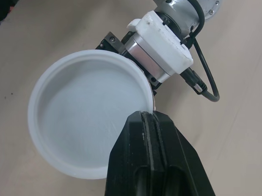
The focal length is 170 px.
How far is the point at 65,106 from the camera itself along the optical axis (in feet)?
0.345

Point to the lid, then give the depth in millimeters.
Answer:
[88,118], 107 millimeters

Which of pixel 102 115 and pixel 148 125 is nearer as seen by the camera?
pixel 148 125

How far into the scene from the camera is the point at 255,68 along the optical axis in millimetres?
328

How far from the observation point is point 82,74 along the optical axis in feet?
0.341

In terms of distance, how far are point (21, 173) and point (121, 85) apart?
200 mm

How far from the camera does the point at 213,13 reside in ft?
0.655

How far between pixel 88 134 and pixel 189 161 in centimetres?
6.7

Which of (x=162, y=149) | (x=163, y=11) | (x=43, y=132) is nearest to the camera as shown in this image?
(x=162, y=149)

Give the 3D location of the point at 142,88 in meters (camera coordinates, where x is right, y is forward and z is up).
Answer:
(0.007, 0.098, 0.006)

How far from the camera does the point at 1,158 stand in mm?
205

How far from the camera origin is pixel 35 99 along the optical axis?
9.3 centimetres

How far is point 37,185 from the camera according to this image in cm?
21.4

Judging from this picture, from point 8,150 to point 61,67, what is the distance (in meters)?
0.182

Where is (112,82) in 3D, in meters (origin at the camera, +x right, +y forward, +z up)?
(-0.012, 0.106, 0.010)

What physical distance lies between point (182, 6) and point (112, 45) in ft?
0.280

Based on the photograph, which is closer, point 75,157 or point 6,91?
point 75,157

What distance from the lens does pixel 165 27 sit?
11.9cm
